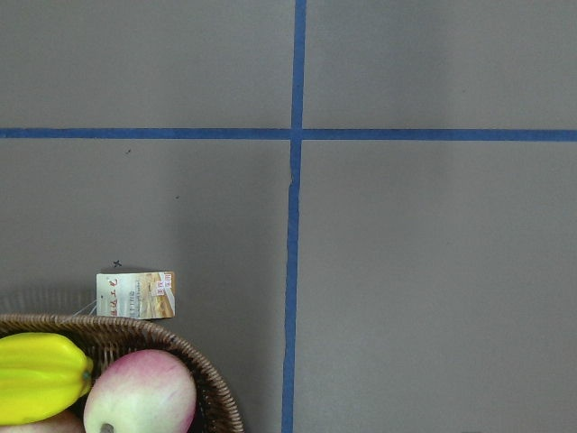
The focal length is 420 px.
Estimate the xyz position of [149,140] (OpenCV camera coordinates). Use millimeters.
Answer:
(-133, -71, 396)

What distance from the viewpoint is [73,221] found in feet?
1.315

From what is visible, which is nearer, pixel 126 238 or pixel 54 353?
pixel 54 353

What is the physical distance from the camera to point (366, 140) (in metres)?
0.377

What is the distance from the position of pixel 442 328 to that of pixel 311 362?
12.0 cm

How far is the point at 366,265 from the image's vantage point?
1.226 ft

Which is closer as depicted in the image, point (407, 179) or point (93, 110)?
point (407, 179)

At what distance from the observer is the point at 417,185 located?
14.61 inches

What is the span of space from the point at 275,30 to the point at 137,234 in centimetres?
23.0

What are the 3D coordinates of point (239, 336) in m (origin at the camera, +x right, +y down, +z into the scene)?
(-0.046, 0.112, 0.383)

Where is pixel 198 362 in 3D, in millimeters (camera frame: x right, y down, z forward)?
(-74, 120, 339)

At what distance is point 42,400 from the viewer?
331 mm

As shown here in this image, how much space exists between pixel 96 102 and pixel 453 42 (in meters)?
0.337

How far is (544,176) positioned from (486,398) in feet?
0.654

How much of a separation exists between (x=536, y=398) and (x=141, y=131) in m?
0.429

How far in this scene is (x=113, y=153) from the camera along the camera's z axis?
399mm

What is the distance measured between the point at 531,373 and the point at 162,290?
33.4 cm

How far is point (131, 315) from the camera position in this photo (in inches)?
14.99

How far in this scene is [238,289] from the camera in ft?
1.260

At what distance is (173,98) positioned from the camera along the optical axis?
0.394 m
